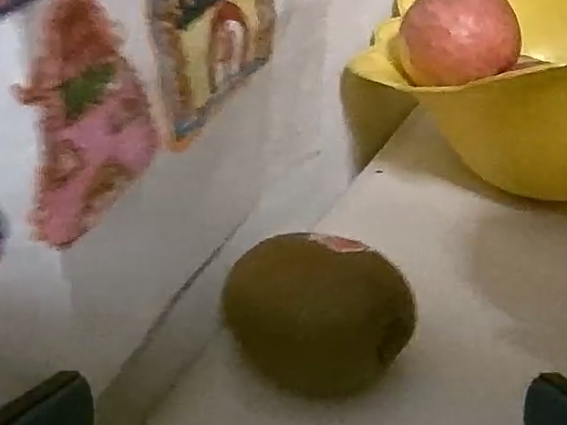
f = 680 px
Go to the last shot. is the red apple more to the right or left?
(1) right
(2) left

(1)

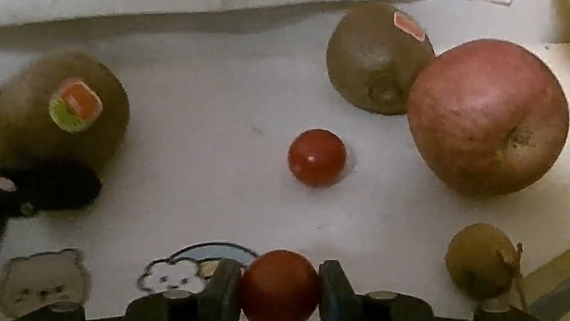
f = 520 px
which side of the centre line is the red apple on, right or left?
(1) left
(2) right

(2)

